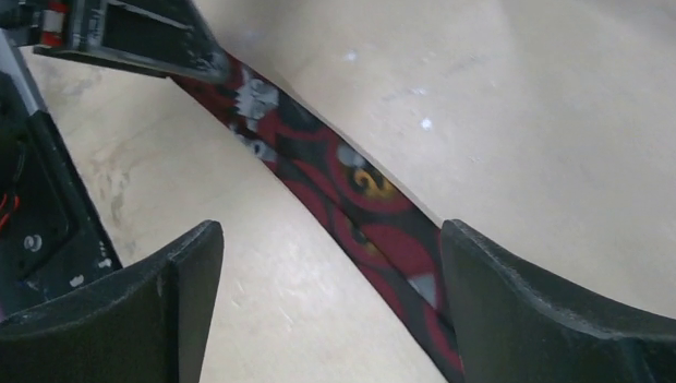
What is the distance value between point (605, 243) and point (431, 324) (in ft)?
0.319

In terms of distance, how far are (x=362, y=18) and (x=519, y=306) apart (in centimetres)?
26.5

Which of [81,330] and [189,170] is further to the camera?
[189,170]

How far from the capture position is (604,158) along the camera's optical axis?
0.244 metres

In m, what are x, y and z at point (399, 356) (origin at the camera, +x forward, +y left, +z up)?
(0.265, -0.034, -0.091)

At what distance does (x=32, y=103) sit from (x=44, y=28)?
25.7cm

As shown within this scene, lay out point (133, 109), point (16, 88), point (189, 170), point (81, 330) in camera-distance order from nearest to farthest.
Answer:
point (81, 330) < point (189, 170) < point (133, 109) < point (16, 88)

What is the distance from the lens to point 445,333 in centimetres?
25.3

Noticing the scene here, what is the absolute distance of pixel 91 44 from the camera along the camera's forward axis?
0.650ft

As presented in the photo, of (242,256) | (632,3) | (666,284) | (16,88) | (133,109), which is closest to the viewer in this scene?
(666,284)

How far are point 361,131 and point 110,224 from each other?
0.210 meters

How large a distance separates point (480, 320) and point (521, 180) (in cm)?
16.7

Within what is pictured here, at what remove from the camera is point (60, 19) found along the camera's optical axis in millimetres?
206

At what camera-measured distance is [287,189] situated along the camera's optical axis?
1.017 ft

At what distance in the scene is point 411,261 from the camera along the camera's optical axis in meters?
0.261

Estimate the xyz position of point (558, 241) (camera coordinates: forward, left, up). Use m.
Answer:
(0.245, -0.114, -0.026)

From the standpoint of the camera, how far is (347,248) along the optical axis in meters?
0.284

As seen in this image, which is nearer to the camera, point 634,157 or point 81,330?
point 81,330

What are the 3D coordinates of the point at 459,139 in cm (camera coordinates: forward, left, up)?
(27.4, -7.0, 3.0)

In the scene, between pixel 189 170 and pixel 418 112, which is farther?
pixel 189 170

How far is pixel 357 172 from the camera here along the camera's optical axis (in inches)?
11.25

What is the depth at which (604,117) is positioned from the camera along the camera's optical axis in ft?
0.812

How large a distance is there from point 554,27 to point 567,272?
5.36 inches
